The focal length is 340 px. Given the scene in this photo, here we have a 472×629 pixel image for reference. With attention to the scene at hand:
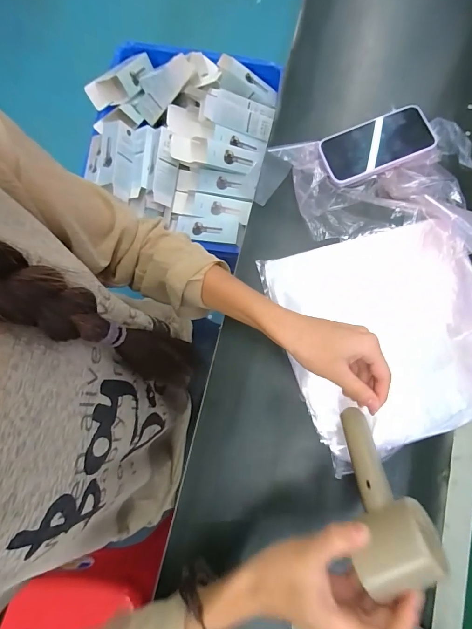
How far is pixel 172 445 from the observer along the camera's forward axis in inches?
21.72

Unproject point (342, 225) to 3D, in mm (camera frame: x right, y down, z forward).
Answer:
(146, -116, 439)

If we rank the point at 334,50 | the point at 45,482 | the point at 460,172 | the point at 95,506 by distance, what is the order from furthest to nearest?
the point at 334,50
the point at 460,172
the point at 95,506
the point at 45,482

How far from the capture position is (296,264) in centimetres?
44.4

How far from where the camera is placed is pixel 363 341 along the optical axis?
30.9cm

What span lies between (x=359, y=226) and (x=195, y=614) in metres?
0.443

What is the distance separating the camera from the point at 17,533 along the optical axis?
223mm

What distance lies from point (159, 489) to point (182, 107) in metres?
0.959

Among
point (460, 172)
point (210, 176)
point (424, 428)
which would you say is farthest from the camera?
point (210, 176)

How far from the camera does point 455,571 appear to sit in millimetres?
313

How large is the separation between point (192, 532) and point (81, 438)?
0.277 meters

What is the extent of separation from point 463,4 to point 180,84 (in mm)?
675

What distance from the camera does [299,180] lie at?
467 mm

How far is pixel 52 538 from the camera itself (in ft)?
0.826

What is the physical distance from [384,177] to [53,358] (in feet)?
1.423

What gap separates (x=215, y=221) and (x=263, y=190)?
42.9 cm

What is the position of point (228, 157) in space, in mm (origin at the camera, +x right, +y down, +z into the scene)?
(-4, -393, 894)

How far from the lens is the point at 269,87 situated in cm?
106.8

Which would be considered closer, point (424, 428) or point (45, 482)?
point (45, 482)

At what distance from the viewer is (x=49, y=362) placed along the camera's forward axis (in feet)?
0.811

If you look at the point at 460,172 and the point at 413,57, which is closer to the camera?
the point at 460,172

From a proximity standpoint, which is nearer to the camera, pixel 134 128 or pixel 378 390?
pixel 378 390

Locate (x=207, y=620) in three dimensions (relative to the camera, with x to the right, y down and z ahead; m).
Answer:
(-0.020, 0.248, 0.269)
